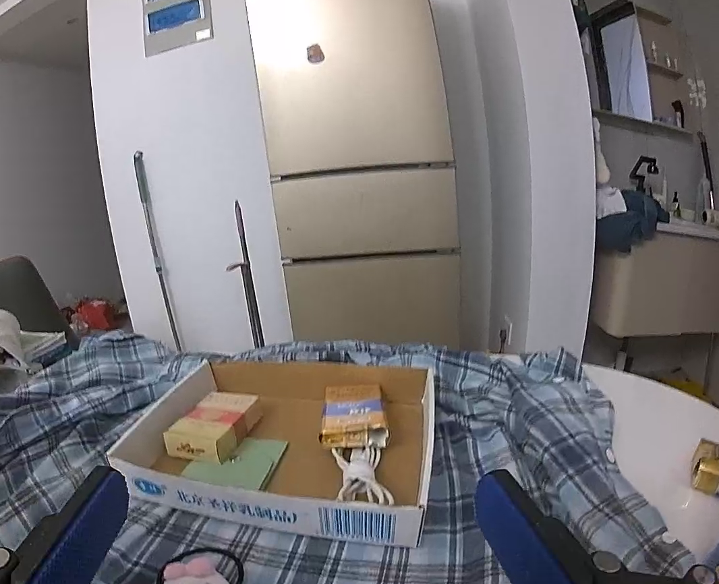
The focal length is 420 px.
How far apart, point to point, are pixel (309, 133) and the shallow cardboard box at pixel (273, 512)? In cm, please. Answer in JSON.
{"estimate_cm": 105.2}
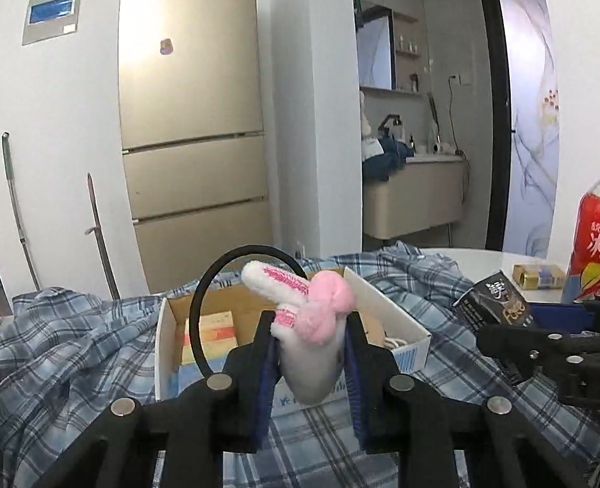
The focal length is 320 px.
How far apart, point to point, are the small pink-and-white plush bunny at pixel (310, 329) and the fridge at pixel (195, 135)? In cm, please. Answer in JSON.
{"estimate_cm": 109.4}
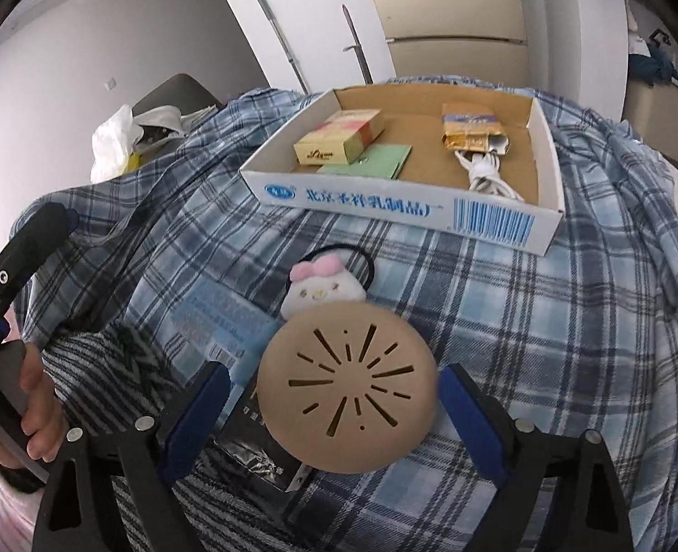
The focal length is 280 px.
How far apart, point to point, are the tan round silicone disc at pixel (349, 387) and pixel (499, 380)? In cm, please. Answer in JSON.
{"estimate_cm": 7.7}
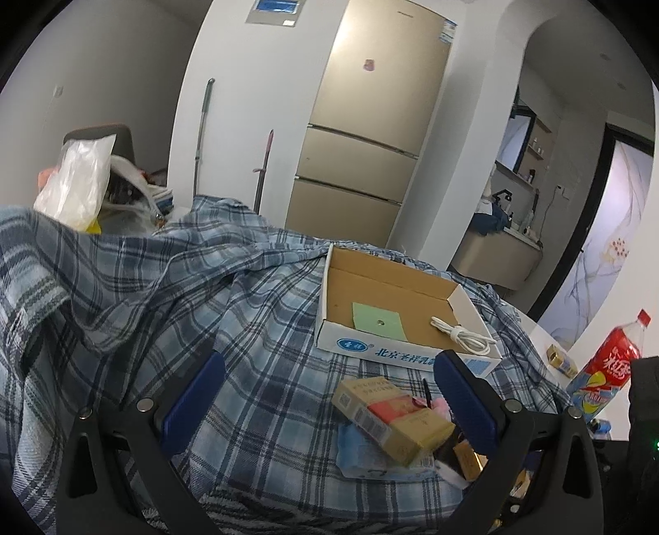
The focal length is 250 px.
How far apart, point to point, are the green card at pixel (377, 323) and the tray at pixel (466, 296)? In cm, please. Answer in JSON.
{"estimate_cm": 18.3}
